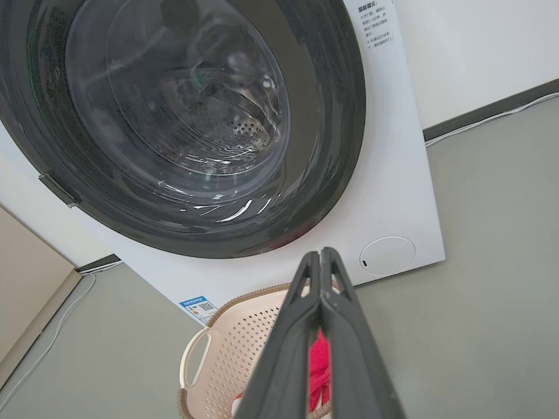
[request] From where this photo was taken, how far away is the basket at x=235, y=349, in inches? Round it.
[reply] 23 in
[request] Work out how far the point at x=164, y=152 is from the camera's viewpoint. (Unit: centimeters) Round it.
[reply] 48 cm
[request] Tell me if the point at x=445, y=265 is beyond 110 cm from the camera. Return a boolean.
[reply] false
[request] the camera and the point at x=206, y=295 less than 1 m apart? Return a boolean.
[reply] true
